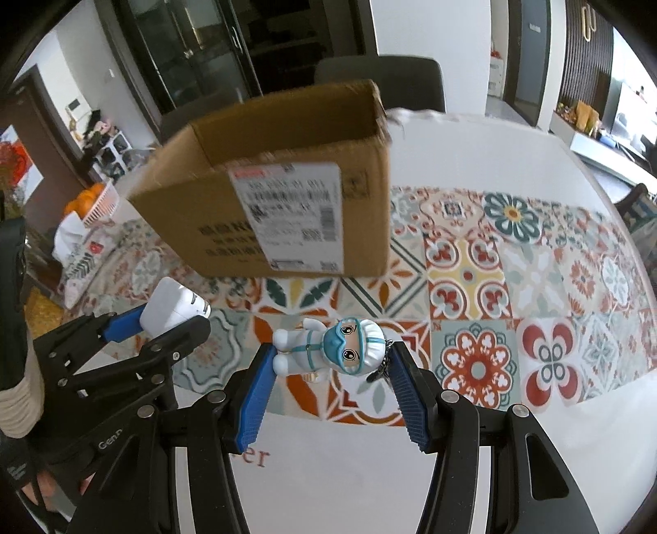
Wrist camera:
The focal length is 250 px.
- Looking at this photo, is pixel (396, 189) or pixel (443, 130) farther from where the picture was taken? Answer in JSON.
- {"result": "pixel (443, 130)"}
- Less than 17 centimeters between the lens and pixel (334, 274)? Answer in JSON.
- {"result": false}
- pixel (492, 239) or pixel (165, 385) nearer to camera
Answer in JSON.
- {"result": "pixel (165, 385)"}
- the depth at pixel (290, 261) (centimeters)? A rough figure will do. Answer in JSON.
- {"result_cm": 24}
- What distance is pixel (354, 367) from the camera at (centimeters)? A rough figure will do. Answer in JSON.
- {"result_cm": 10}
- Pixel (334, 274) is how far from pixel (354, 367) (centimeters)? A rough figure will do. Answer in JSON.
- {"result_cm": 17}
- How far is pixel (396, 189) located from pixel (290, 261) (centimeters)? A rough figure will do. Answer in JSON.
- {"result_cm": 19}
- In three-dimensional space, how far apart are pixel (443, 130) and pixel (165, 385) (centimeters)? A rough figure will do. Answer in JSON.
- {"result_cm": 55}
